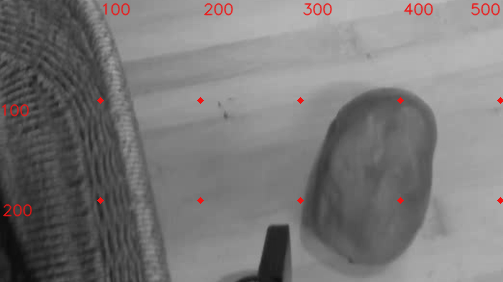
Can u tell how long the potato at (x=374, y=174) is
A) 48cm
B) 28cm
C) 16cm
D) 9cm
D)
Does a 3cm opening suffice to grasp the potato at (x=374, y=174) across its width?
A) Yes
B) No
B)
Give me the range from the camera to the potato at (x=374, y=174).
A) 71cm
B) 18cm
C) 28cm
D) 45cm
C)
